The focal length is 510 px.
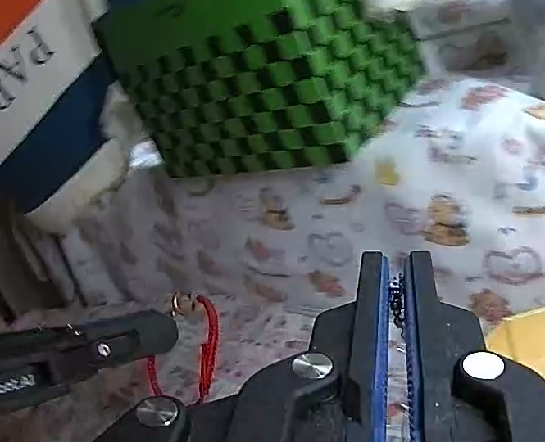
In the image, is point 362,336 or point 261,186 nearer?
point 362,336

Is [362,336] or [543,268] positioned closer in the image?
[362,336]

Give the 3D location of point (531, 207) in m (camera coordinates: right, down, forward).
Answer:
(0.139, -0.004, 0.248)

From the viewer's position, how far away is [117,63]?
34.5 cm

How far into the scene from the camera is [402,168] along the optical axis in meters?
0.28

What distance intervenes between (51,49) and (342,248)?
0.31m

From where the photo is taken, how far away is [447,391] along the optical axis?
80 millimetres

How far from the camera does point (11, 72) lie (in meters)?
0.41

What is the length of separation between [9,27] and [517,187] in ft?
1.43

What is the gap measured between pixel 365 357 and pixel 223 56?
22.9 cm

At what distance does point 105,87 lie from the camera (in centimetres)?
43.1

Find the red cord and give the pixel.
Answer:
(208, 346)

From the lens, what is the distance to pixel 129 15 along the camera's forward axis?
0.31m

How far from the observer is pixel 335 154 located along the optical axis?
27.8 cm

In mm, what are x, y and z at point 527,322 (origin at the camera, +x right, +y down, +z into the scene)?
(139, 62, 254)

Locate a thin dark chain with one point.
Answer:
[395, 296]

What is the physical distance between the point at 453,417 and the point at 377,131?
240 mm

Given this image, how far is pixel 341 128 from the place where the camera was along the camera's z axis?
26.9 centimetres

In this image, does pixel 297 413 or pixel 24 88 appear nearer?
pixel 297 413
